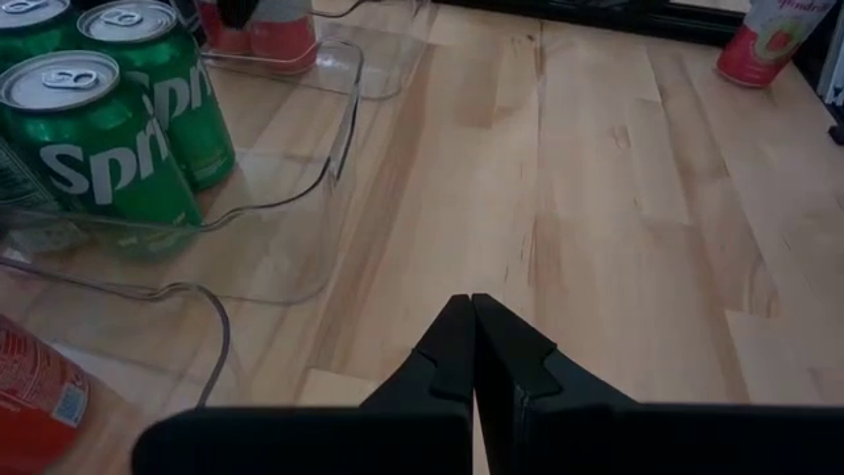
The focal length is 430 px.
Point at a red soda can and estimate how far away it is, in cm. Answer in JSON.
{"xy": [282, 37], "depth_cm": 42.2}
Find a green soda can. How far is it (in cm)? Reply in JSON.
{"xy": [40, 32], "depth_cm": 24.9}
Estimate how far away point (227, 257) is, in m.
0.308
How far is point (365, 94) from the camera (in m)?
0.448
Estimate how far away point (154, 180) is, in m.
0.266
